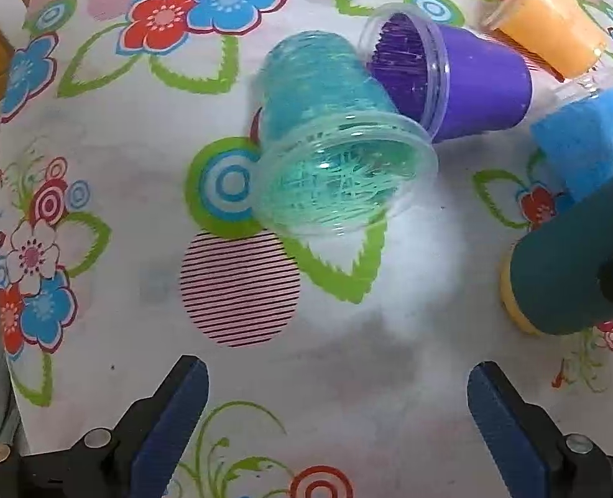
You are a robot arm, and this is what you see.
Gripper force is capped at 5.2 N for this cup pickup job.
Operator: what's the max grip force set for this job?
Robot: The grip force is capped at 5.2 N.
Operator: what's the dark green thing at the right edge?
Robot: A dark green cylinder, tan at one end
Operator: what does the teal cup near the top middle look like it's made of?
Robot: It looks like thin, see-through plastic.
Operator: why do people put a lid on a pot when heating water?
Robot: The lid keeps heat in, so the water boils sooner.
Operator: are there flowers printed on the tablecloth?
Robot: Yes, several
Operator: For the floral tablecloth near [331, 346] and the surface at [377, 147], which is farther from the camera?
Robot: The floral tablecloth near [331, 346].
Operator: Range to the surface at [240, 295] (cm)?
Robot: Around 17.8 cm.
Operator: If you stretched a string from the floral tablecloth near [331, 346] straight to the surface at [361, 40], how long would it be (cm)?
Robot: Around 18.9 cm.
